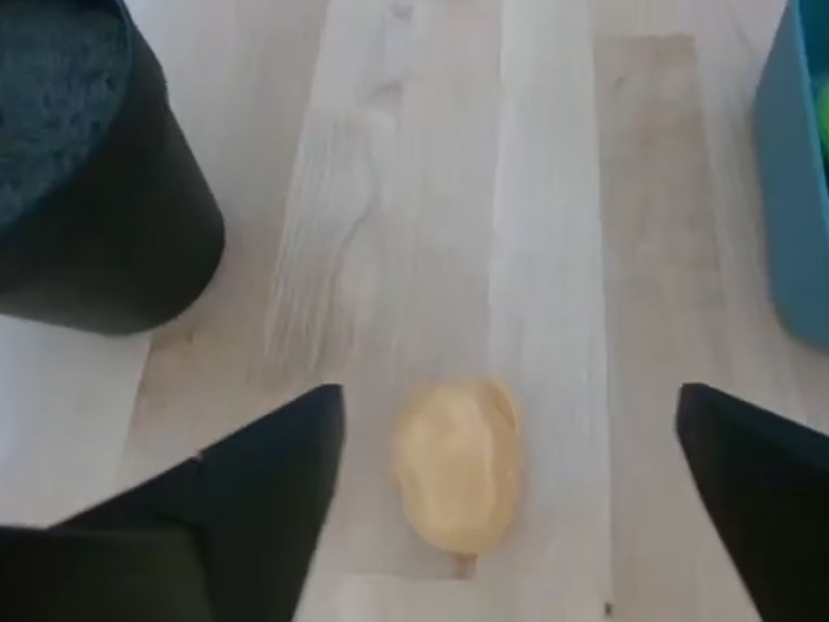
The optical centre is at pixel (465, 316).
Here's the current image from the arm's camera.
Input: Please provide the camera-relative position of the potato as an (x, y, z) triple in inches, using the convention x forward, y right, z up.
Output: (7.0, -0.1, -1.5)
